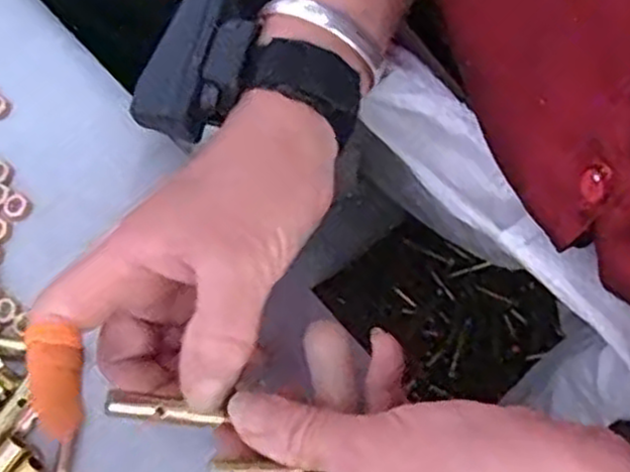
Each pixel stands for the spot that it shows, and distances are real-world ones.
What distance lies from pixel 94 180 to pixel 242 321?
156mm

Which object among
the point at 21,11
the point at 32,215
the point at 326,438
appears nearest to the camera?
the point at 326,438

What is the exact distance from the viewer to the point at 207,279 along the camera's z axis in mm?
284

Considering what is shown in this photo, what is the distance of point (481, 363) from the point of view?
0.651 m

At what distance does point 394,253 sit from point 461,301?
0.236ft

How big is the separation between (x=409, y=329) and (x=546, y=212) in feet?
1.151

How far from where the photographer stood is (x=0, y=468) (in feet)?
1.121

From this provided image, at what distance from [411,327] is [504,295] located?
0.285ft

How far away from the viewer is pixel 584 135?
0.284m

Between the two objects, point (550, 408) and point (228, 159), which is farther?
point (550, 408)

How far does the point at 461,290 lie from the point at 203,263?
1.375 feet

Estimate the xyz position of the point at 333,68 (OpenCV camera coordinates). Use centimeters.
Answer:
(0.8, -7.0, 32.1)

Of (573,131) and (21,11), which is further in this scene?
(21,11)

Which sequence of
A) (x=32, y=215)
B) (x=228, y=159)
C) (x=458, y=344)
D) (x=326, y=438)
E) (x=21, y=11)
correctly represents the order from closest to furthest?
(x=326, y=438) → (x=228, y=159) → (x=32, y=215) → (x=21, y=11) → (x=458, y=344)

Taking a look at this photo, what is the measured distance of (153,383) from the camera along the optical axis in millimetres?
314

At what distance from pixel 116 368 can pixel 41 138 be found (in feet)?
0.502

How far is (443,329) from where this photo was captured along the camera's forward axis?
2.167 feet

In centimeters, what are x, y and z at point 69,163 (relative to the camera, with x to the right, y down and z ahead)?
(-12.7, -3.7, 40.2)

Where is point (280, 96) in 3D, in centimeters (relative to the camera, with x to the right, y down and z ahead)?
(-1.4, -5.7, 31.5)

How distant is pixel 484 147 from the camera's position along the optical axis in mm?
361

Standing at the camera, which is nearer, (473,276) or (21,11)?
(21,11)

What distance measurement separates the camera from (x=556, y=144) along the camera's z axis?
0.983 feet

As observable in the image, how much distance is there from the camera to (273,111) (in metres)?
0.316
